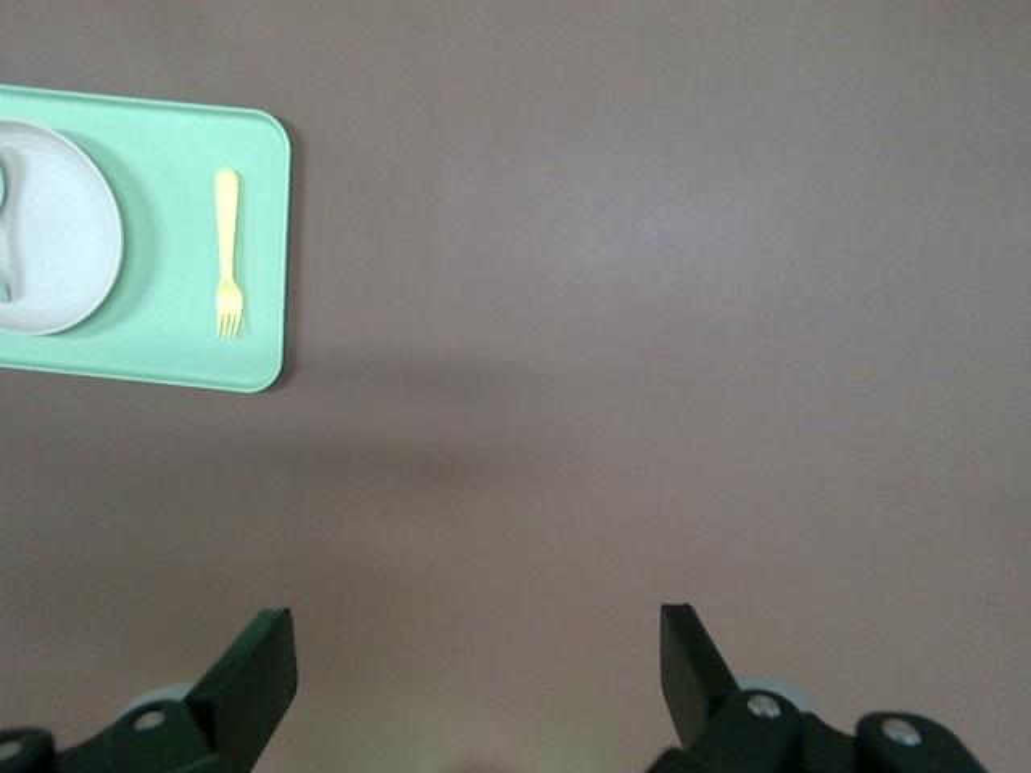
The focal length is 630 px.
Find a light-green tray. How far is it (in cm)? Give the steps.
Location: (158, 152)
Edges: (127, 379), (152, 102)
Span in the image = √((152 − 127)² + (379 − 102)²) = 278 px
Real span ≈ 26.8 cm
Depth = focal length × real span / span in the image = 630 × 26.8 / 278 = 60.7 cm
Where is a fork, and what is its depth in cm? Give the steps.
Location: (227, 184)
Edges: (227, 169), (229, 337)
Span in the image = √((229 − 227)² + (337 − 169)²) = 168 px
Real span ≈ 15.9 cm
Depth = focal length × real span / span in the image = 630 × 15.9 / 168 = 59.6 cm
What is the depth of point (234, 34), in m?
0.569
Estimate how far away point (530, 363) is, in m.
0.609
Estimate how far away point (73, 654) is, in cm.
68.1
